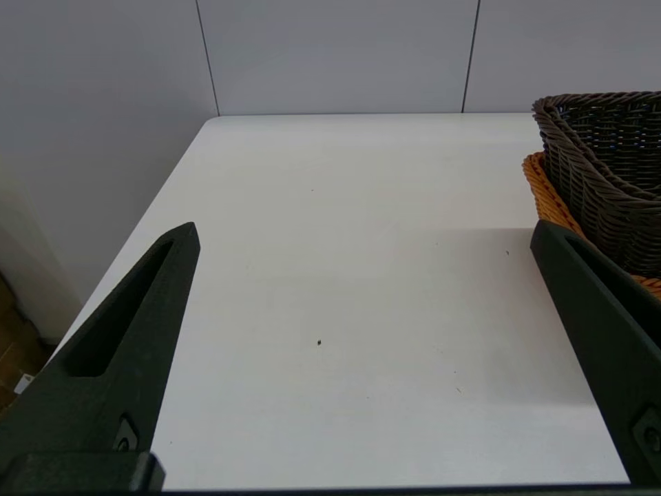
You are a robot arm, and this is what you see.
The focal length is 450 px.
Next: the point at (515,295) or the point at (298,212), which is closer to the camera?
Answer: the point at (515,295)
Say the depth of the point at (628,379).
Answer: 0.082m
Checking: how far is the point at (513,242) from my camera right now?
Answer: 0.460m
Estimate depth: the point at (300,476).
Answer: 0.281m
